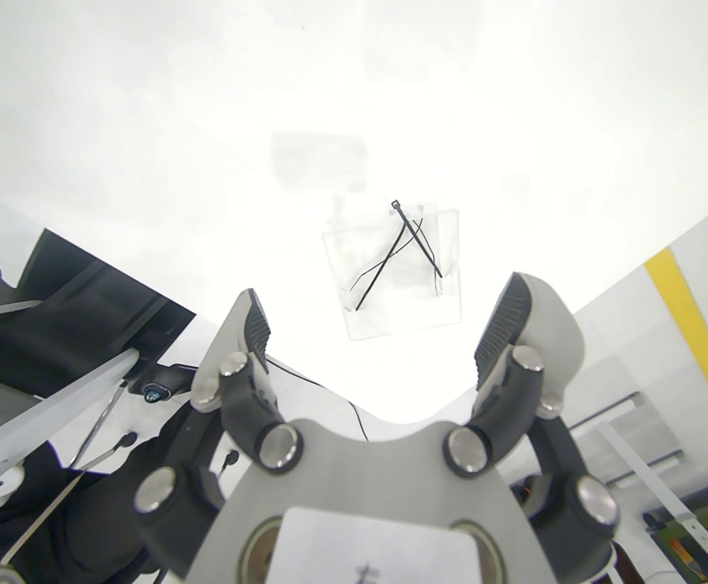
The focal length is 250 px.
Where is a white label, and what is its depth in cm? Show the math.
Pixel: (321, 546)
Edge pixels: (276, 545), (475, 545)
Size in the image = 475 − 276 = 199 px
Physical size ≈ 3.4 cm
Depth = focal length × physical size ÷ size in the image = 250 × 3.4 ÷ 199 = 4.3 cm
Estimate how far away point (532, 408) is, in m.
0.066
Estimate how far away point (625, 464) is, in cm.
154.8
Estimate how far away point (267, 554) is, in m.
0.044
